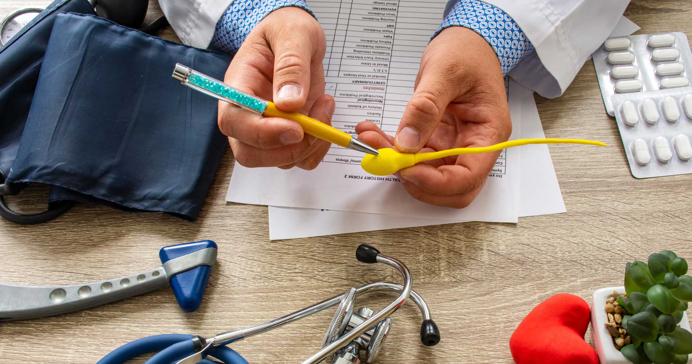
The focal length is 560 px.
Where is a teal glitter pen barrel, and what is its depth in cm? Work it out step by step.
Pixel: (266, 108)
Opposite edges: (173, 70), (378, 152)
Span in pixels = sqrt((378 - 173)**2 + (152 - 70)**2) = 221 px
True span ~ 13.9 cm
Depth = focal length * true span / span in pixels = 560 * 13.9 / 221 = 35.2 cm
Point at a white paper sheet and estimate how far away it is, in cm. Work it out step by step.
Pixel: (350, 221)
Opposite edges: (269, 238), (551, 163)
Span in pixels = sqrt((551 - 269)**2 + (238 - 163)**2) = 292 px
True span ~ 20.7 cm
Depth = focal length * true span / span in pixels = 560 * 20.7 / 292 = 39.7 cm
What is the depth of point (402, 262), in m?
0.37
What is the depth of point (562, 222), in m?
0.38
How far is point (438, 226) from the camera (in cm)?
38.9
